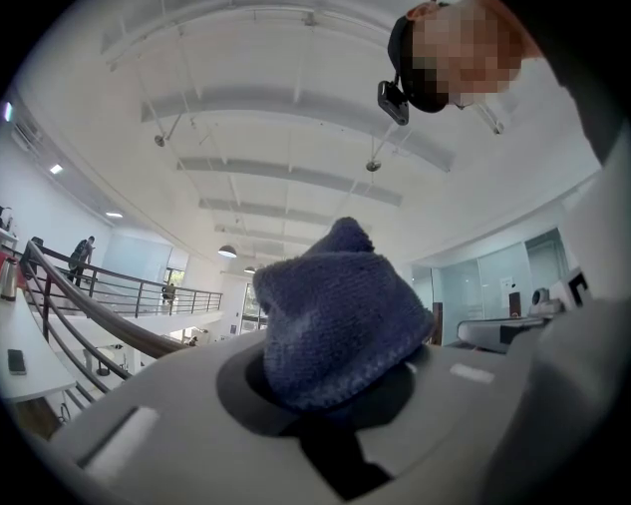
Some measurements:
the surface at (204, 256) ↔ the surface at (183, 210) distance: 5.5 ft
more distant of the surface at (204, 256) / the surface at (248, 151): The surface at (204, 256)
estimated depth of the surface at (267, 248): 16.6 ft
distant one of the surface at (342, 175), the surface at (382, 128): The surface at (342, 175)
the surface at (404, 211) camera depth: 8.4 ft
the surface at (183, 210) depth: 8.4 ft
